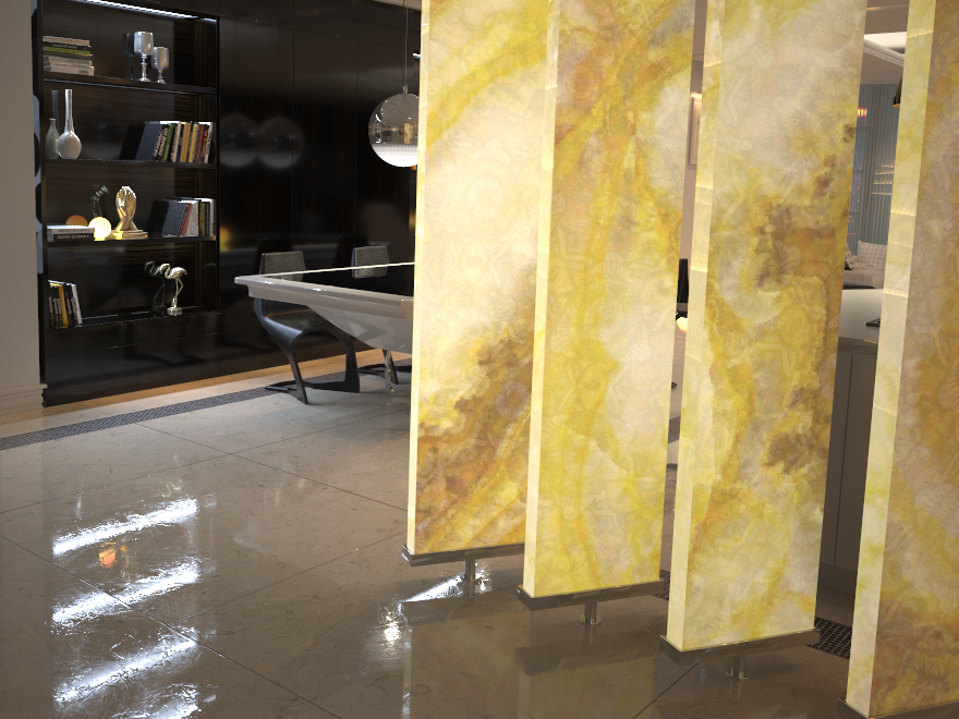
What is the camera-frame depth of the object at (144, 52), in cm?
589.5
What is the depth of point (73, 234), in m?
5.540
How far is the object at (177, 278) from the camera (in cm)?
621.9
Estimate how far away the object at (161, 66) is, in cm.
598.1
